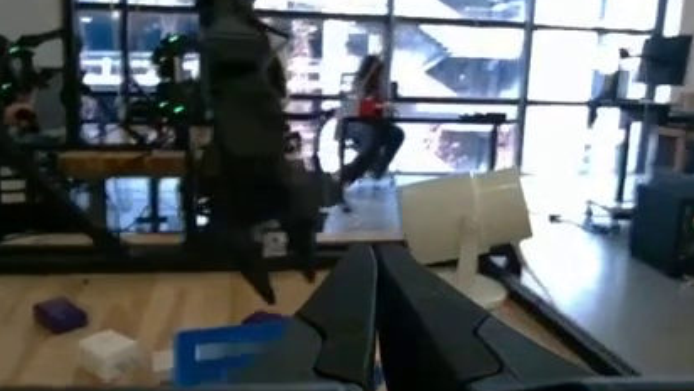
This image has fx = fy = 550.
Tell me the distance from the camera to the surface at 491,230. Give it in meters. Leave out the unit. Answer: 0.66
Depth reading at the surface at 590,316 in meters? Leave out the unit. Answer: 2.72
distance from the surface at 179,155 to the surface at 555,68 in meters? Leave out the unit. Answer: 3.70
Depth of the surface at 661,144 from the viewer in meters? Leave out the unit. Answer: 3.74
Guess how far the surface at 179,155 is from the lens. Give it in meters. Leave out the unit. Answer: 1.72
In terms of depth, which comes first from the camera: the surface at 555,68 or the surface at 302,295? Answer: surface at 302,295
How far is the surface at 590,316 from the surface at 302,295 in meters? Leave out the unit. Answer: 2.42
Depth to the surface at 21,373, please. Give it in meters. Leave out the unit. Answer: 0.49
